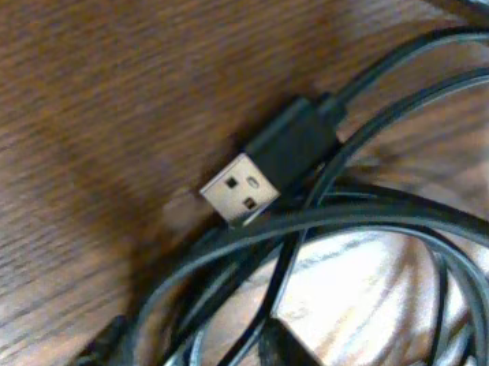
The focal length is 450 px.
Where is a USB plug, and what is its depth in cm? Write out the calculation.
Pixel: (294, 145)
Edges: (220, 213), (335, 105)
Size in the image = √((335 - 220)² + (213 - 105)²) = 158 px
Physical size ≈ 3.5 cm
Depth = focal length · physical size / size in the image = 450 · 3.5 / 158 = 10.0 cm
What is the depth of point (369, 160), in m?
0.11
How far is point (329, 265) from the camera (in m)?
0.12
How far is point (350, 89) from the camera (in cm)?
9.9
